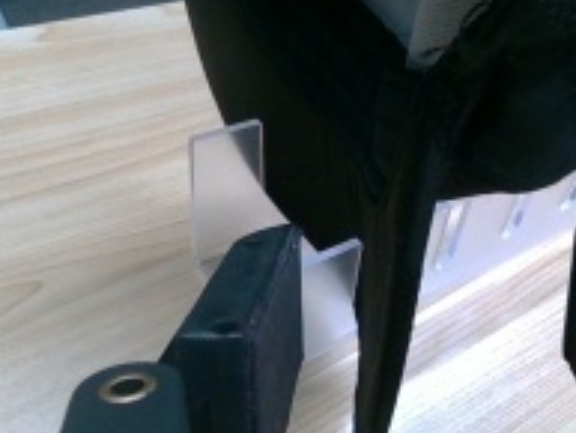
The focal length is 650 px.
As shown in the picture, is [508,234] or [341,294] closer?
[341,294]

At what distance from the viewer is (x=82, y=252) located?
0.276 metres

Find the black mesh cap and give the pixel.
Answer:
(458, 49)

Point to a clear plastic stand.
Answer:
(234, 189)

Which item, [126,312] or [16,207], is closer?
[126,312]

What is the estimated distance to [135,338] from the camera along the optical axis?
25.1 cm

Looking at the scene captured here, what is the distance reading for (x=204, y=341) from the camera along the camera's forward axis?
7.5 centimetres

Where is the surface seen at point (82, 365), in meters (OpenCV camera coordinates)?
(-0.073, 0.054, 0.241)

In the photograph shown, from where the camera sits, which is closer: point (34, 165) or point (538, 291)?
point (538, 291)

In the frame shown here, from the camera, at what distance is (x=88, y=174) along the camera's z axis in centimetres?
30.7

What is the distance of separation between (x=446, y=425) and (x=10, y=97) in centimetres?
25.9

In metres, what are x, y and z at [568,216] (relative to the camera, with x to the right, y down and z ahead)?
(0.135, 0.000, 0.298)

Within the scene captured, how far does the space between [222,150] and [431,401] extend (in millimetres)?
122

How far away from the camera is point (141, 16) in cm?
40.2

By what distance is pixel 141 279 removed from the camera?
0.269 metres

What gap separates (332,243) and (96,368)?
96mm

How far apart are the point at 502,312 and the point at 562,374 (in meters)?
0.036

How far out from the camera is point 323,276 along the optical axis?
20.8 cm

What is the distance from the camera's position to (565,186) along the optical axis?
10.70 inches
